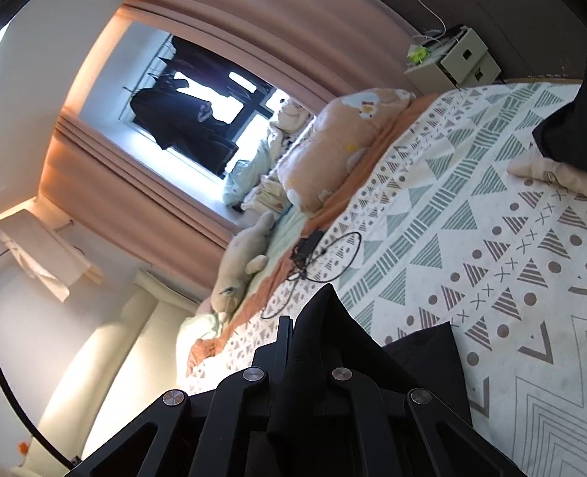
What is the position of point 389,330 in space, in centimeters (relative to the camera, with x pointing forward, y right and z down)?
(34.4, 14.1, 13.3)

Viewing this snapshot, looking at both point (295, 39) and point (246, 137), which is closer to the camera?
point (295, 39)

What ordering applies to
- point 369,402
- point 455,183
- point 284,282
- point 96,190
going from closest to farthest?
1. point 369,402
2. point 455,183
3. point 284,282
4. point 96,190

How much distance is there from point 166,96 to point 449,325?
2.17 metres

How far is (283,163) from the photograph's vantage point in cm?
117.0

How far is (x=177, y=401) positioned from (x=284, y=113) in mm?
1975

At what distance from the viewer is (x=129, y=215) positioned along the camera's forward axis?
1.51 meters

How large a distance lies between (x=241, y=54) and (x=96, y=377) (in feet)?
6.27

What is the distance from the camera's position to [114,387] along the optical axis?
91.2 centimetres

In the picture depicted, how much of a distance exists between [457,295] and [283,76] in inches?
55.48

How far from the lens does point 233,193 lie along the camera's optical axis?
1879 mm

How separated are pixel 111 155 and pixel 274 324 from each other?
1.52 metres

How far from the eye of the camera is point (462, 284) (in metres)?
0.28

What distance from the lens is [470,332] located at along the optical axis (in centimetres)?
22.2

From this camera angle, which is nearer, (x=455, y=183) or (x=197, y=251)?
(x=455, y=183)

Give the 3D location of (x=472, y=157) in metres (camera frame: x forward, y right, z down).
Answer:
(0.367, 0.322, -0.152)

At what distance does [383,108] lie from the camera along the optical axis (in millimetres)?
815

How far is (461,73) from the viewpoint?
0.86m

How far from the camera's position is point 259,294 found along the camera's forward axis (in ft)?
3.33

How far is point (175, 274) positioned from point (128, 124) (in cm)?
150.0

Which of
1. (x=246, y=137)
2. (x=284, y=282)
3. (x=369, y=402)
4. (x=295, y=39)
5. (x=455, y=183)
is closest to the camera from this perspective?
(x=369, y=402)

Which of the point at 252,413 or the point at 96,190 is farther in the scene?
the point at 96,190

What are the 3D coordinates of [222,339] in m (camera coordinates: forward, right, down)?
(1.096, -0.328, 0.460)
